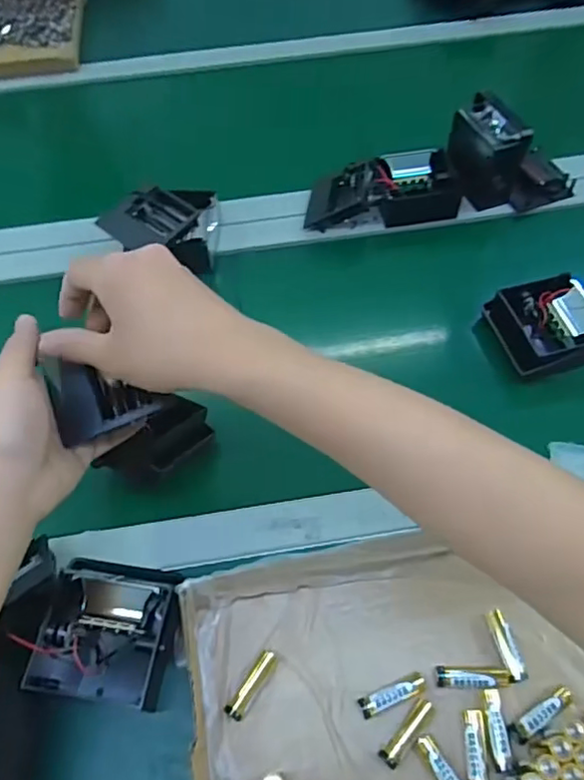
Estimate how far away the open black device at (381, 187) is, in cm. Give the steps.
Opposite edges: (305, 214), (462, 193)
Actual span ≈ 18.0 cm
Span in the image = √((462 − 305)² + (214 − 193)²) = 158 px
Focal length ≈ 600 px
Distance = focal length × actual span / span in the image = 600 × 18.0 / 158 = 68.4 cm
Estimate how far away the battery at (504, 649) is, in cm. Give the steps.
Opposite edges: (492, 610), (520, 681)
Actual span ≈ 5.5 cm
Span in the image = √((520 − 492)² + (681 − 610)²) = 76 px
Distance = focal length × actual span / span in the image = 600 × 5.5 / 76 = 43.4 cm
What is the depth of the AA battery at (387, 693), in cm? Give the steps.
Opposite edges: (360, 710), (425, 679)
Actual span ≈ 5.0 cm
Span in the image = √((425 − 360)² + (710 − 679)²) = 72 px
Distance = focal length × actual span / span in the image = 600 × 5.0 / 72 = 41.7 cm
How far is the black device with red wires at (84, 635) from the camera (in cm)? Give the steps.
Opposite edges: (7, 635), (168, 663)
Actual span ≈ 11.7 cm
Span in the image = √((168 − 7)² + (663 − 635)²) = 163 px
Distance = focal length × actual span / span in the image = 600 × 11.7 / 163 = 43.1 cm
